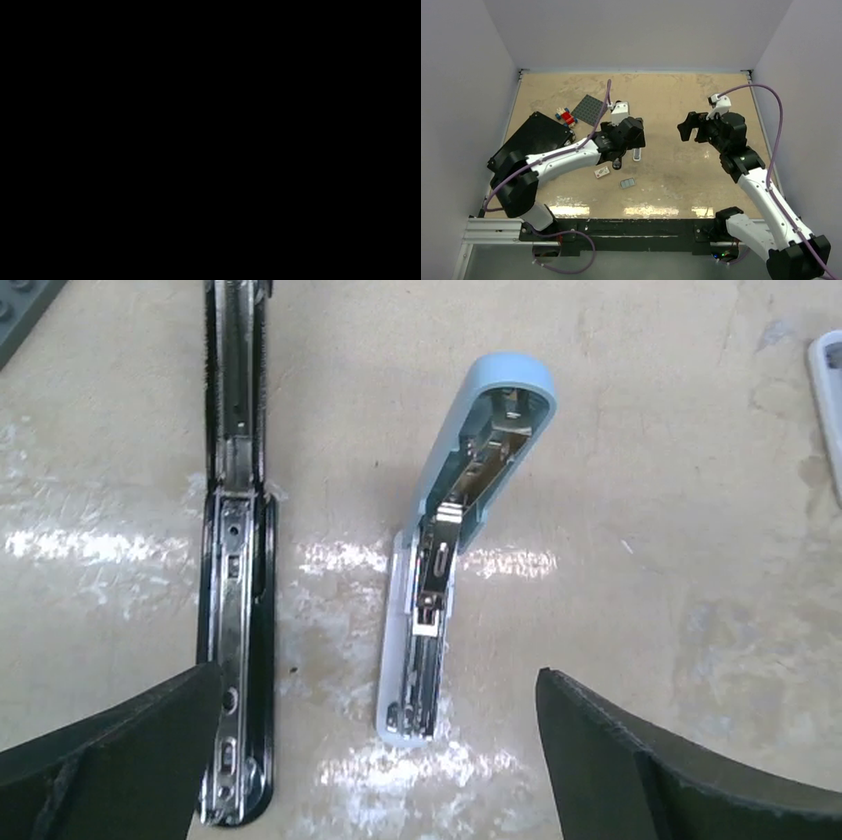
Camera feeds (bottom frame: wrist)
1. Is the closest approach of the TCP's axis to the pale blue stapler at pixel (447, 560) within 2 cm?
Nope.
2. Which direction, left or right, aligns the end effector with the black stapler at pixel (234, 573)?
Left.
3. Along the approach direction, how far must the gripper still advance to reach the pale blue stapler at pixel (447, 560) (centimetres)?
8.2 cm.
